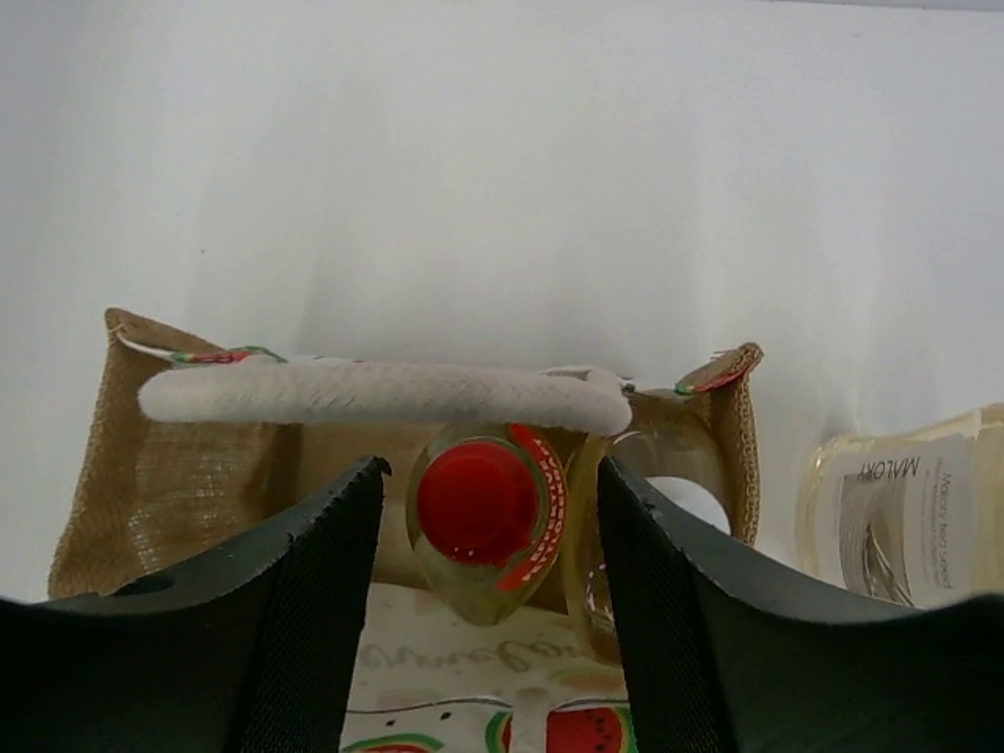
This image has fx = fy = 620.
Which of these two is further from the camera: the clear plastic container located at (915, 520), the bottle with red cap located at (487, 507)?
the clear plastic container
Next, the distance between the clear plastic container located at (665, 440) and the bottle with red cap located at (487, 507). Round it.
approximately 3 inches
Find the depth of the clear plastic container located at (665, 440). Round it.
approximately 8 inches
